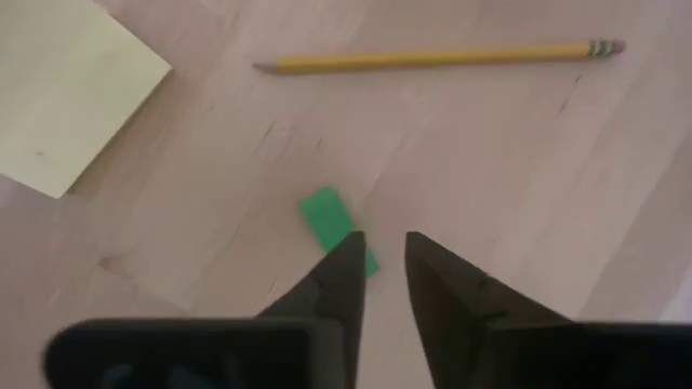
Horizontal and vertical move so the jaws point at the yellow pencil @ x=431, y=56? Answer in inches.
right 1.2, up 2.3
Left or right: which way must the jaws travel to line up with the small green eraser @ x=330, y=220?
left
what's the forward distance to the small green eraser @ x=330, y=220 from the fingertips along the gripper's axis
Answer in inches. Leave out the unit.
2.4
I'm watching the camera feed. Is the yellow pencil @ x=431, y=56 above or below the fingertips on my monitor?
above
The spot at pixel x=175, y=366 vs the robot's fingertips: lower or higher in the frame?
lower
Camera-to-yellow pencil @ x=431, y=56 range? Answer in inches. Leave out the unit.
6.7
